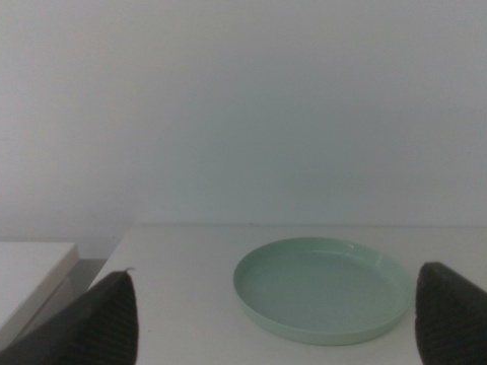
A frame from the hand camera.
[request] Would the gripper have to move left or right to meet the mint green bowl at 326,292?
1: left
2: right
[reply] 2: right
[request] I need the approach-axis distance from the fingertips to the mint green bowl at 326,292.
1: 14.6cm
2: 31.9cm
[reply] 2: 31.9cm
